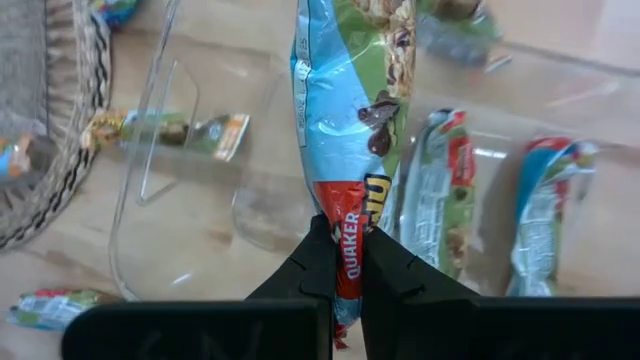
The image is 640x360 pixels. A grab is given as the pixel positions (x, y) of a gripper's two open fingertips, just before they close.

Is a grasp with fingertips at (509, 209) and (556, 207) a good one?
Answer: No

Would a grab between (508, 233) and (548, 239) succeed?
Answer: No

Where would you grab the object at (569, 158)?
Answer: [[487, 206], [578, 220]]

